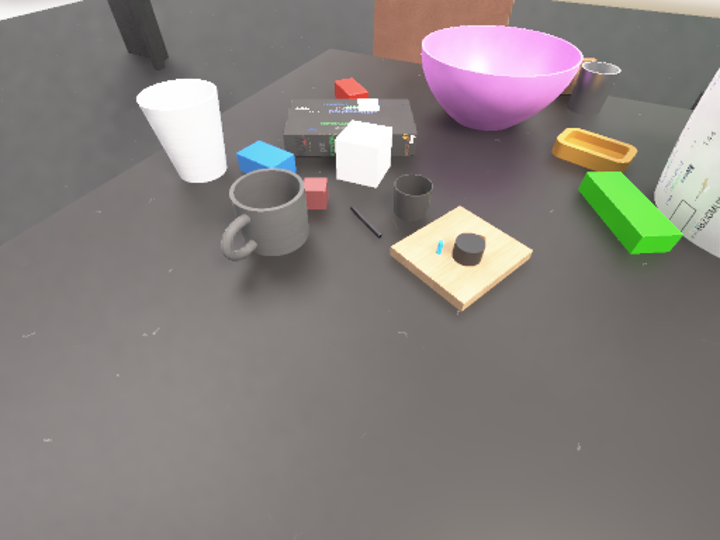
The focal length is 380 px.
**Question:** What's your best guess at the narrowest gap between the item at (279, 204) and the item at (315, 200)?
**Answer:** 1.4 centimeters

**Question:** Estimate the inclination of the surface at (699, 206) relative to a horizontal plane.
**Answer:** 82°

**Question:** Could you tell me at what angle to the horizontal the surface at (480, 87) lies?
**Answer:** 78°

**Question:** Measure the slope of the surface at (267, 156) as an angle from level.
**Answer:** 1°

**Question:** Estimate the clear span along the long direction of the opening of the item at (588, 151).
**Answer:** 7.6 centimeters

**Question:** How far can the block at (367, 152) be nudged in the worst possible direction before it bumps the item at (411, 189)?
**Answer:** 3.8 centimeters

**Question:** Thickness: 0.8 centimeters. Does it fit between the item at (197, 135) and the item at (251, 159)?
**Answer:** Yes

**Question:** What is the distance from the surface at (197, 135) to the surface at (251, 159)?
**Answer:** 6.4 centimeters

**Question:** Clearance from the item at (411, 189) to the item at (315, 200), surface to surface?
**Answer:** 7.6 centimeters

